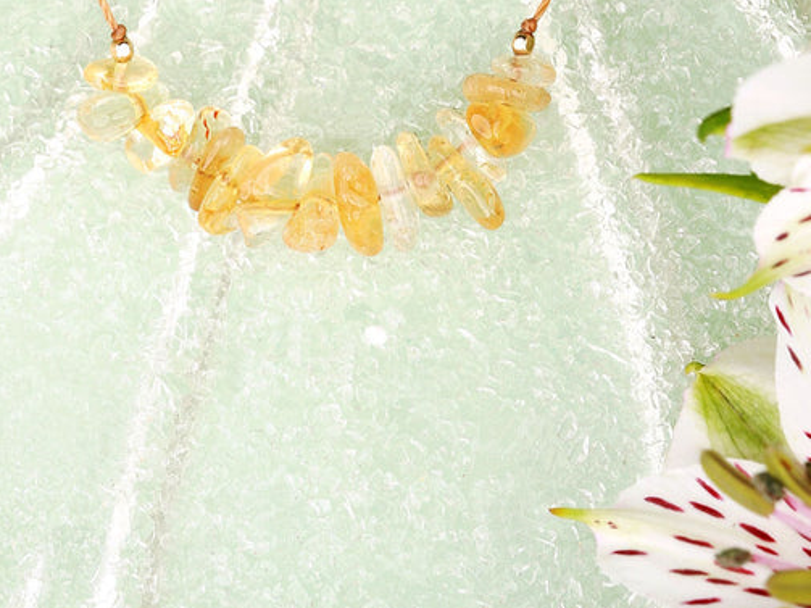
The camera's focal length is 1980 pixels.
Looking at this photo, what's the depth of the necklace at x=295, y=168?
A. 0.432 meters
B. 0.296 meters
B
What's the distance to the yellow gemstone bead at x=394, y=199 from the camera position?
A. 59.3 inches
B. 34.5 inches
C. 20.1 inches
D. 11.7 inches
D
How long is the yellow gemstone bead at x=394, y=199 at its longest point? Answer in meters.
0.016 meters
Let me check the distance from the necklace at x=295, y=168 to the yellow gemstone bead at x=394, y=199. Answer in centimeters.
1.6 centimeters
